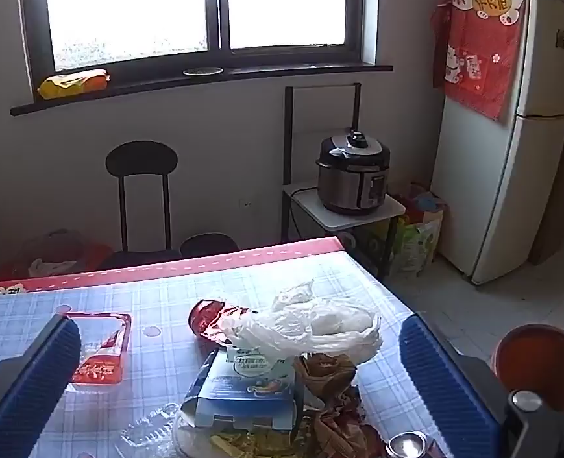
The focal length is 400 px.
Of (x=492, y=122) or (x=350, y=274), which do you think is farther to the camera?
(x=492, y=122)

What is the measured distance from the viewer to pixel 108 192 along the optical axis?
1.426 metres

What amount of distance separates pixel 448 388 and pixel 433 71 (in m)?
1.966

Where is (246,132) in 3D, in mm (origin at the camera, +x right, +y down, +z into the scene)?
(-140, -387, 1568)

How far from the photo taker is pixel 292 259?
79.8 cm

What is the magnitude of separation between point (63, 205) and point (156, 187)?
378mm

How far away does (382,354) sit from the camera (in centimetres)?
59.1

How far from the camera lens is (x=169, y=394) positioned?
51.9 cm

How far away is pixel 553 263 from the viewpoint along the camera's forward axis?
198.0 cm

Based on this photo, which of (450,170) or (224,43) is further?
(450,170)

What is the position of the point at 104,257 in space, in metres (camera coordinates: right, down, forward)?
(-0.651, 0.110, 1.374)

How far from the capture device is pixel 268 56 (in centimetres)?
158.3

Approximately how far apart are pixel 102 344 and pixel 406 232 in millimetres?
1490

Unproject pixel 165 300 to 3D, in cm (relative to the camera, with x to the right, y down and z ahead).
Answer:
(-20.4, 12.9, 68.6)

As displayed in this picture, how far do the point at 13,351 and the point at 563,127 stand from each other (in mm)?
2160

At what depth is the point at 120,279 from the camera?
28.39 inches

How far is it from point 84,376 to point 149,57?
1.254 metres

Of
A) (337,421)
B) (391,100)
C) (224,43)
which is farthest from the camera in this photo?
(391,100)

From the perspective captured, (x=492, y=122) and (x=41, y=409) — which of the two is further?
(x=492, y=122)

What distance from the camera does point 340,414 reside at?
435mm

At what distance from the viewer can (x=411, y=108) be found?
73.34 inches

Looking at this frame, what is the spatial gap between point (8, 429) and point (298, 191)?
65.12 inches

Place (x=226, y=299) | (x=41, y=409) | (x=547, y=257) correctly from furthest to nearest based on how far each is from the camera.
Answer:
(x=547, y=257) → (x=226, y=299) → (x=41, y=409)
